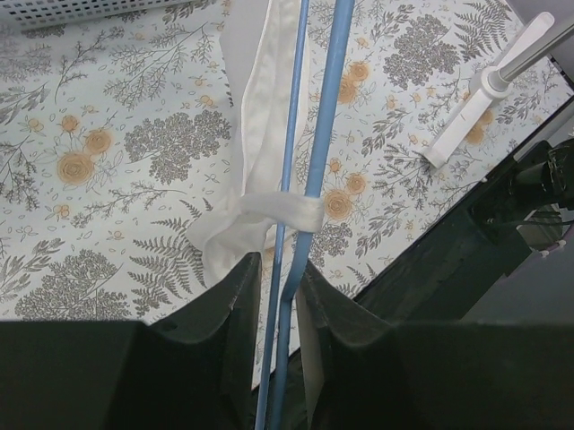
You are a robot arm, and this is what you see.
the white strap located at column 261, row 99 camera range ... 23.0 centimeters
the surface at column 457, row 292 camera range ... 49.4 centimeters
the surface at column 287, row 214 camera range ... 10.7 centimeters
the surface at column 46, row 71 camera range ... 42.1 centimeters
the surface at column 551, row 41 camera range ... 44.4 centimeters
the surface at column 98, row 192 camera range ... 41.2 centimeters
